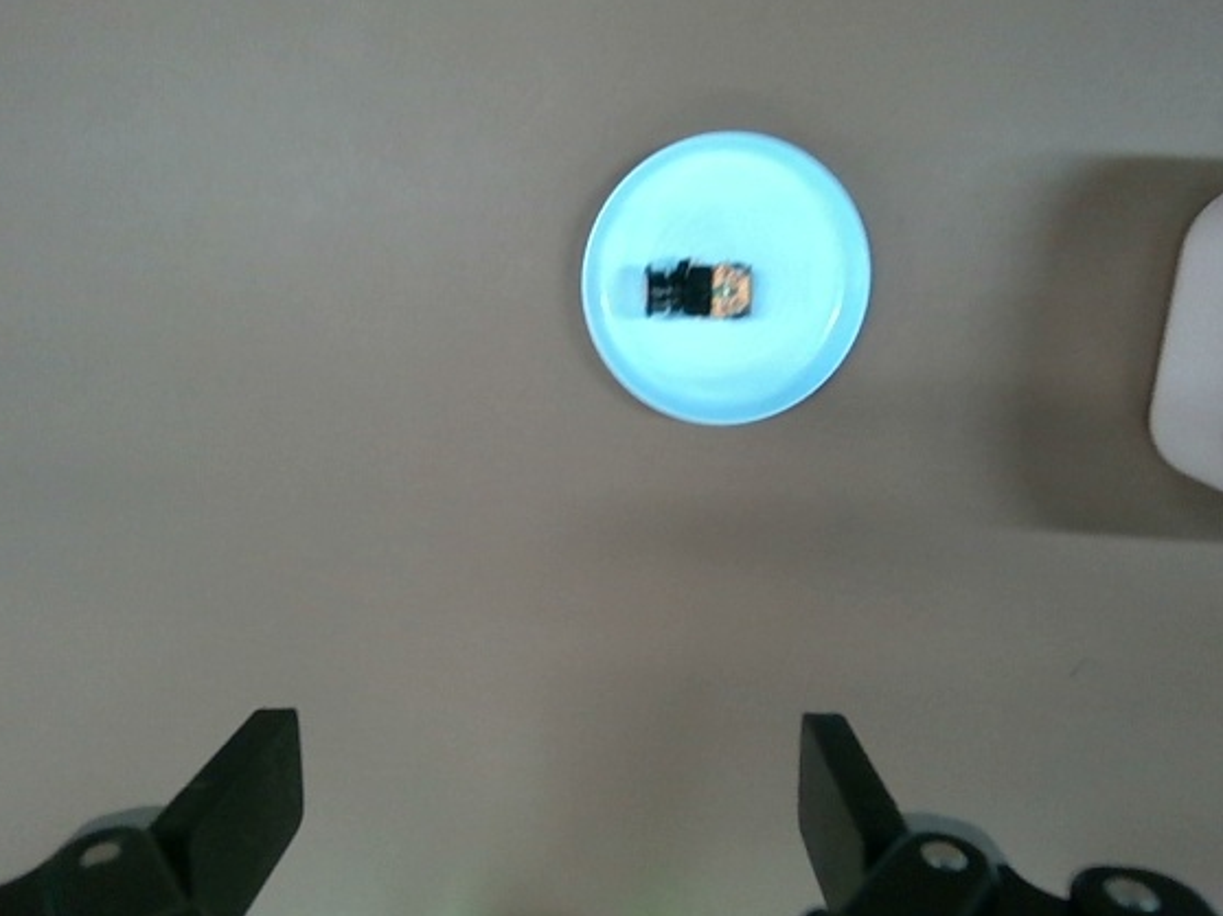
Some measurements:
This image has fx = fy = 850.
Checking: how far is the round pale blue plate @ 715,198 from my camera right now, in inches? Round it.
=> 22 inches.
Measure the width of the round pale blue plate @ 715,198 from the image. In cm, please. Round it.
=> 19 centimeters.
